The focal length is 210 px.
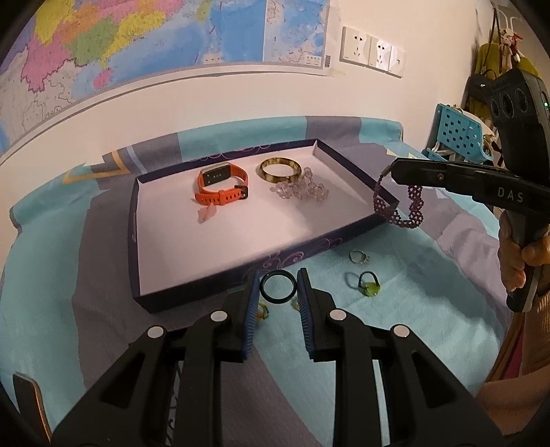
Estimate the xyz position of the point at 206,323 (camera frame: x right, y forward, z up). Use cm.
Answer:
(-2.7, 7.2, -3.9)

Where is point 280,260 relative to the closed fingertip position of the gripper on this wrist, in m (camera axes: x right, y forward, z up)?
(0.004, 0.048, 0.002)

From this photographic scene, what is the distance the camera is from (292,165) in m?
0.321

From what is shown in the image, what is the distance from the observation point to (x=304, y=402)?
10.9 centimetres

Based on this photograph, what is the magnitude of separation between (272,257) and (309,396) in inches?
4.56

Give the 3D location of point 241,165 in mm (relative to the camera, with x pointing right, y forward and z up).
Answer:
(-52, 303, 84)

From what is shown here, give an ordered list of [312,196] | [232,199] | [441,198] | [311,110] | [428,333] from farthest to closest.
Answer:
[311,110] > [441,198] > [312,196] > [232,199] > [428,333]

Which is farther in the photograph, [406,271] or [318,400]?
[406,271]

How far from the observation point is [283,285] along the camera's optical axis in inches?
7.13

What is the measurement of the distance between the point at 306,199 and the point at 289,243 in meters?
0.075

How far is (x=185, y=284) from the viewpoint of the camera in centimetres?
14.1

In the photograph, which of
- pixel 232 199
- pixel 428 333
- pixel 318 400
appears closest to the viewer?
pixel 318 400

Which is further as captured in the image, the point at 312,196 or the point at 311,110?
the point at 311,110

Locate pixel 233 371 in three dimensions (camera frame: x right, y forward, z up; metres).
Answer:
(-0.031, 0.124, -0.110)

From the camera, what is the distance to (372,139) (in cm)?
50.5

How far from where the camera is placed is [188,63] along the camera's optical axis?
24.5 cm

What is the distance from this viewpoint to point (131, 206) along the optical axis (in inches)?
7.80

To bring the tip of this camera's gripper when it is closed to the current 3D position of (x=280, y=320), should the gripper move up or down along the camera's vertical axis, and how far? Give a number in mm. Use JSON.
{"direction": "down", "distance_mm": 45}

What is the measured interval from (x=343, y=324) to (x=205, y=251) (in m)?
0.159

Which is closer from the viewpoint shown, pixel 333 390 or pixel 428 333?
pixel 333 390

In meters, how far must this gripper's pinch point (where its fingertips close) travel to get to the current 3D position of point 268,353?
0.066

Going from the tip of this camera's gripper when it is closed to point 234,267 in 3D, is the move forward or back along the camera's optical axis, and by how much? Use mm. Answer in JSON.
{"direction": "forward", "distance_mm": 25}

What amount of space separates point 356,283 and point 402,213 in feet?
0.485

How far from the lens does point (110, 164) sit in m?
0.264

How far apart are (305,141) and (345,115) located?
0.676 feet

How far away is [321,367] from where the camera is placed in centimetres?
13.0

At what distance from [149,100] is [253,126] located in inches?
7.68
